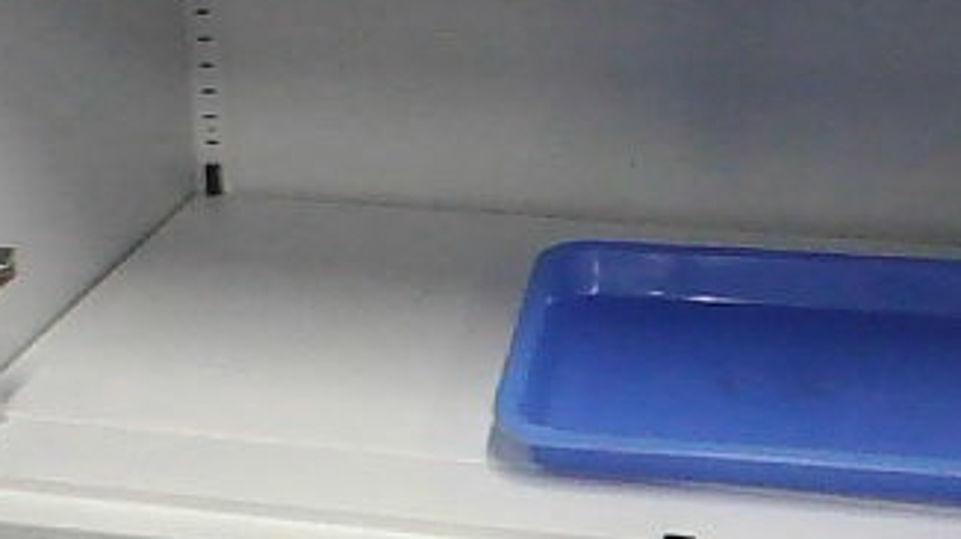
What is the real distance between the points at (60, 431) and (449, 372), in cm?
22.1
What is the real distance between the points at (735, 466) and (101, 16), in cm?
49.8
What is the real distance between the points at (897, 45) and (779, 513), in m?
0.431
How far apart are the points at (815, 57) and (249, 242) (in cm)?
41.6
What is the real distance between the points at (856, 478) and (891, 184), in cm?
36.7
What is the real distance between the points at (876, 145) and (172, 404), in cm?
52.8
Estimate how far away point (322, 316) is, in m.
0.919
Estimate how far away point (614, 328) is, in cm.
89.8
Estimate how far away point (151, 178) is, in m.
1.013
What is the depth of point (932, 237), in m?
1.045
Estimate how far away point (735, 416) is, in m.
0.800
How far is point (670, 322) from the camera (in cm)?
91.2
